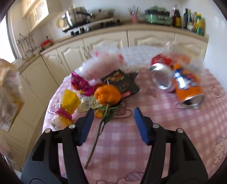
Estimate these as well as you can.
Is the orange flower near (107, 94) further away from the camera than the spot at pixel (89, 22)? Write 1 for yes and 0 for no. 0
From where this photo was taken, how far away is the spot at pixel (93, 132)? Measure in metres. The distance between the lens and the spot at pixel (93, 132) is 0.133 m.
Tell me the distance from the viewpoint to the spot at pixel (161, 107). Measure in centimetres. The camera sees the spot at pixel (161, 107) at a depth of 14.3 cm.
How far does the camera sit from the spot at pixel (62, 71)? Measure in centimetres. In this image, the depth of the spot at pixel (62, 71) is roughly 104.8 cm.
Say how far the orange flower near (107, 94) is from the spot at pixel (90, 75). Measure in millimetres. Straight-line distance, the orange flower near (107, 94) to the spot at pixel (90, 75): 87 mm.
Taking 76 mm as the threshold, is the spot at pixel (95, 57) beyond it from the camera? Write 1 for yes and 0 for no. 1
